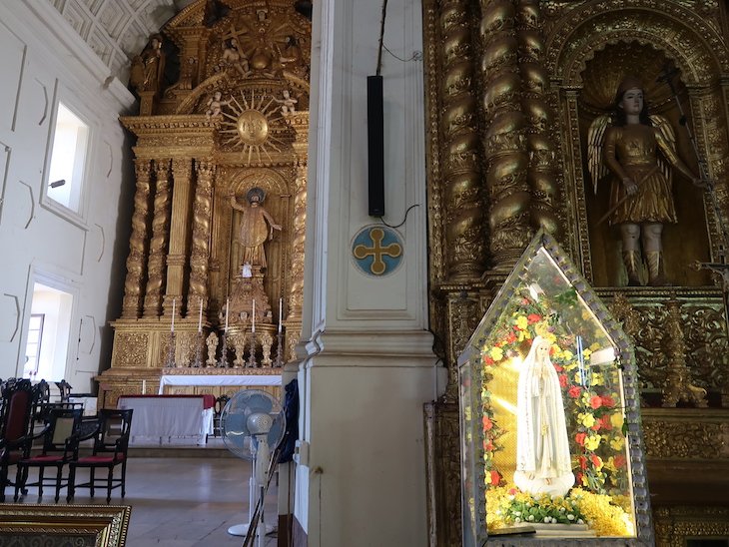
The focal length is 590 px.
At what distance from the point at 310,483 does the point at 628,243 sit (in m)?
2.85

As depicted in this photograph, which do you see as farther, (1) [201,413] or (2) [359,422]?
(1) [201,413]

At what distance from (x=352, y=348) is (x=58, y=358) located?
29.2ft

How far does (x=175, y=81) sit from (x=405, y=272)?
11997 millimetres

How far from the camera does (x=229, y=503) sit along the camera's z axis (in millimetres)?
5480

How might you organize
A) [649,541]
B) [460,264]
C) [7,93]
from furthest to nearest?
[7,93], [460,264], [649,541]

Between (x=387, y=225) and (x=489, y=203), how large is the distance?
0.72 metres

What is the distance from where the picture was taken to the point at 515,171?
12.7ft

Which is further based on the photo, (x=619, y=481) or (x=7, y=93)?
(x=7, y=93)

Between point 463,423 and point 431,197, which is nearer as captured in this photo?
point 463,423

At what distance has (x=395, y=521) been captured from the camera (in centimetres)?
339

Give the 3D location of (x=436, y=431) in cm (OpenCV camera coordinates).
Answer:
(40, 88, 330)

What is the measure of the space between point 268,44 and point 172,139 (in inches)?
123

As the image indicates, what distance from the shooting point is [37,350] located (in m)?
11.0

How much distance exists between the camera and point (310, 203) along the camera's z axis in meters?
5.00

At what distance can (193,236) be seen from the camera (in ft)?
40.7

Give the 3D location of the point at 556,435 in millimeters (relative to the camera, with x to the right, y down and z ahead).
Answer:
(861, 727, 2660)

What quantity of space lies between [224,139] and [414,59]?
383 inches

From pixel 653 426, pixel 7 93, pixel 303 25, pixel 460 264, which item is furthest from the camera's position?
pixel 303 25

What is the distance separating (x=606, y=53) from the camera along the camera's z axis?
4.89 metres

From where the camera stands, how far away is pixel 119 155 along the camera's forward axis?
501 inches

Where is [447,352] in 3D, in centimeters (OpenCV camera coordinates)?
(52, 49, 369)

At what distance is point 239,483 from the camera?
6668 mm
